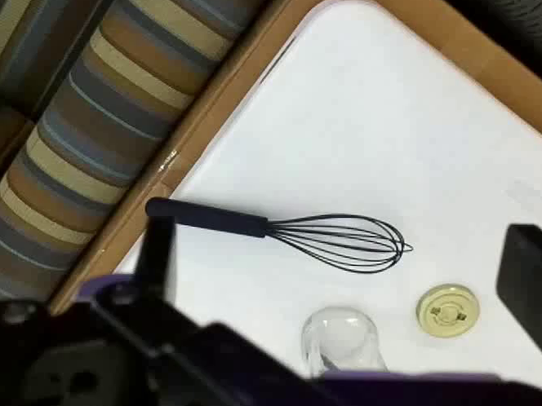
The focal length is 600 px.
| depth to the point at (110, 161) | 0.63 m |
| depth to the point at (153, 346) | 0.10 m |
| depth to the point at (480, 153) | 0.61 m |
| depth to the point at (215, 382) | 0.08 m |
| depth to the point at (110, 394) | 0.11 m |
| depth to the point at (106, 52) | 0.58 m |
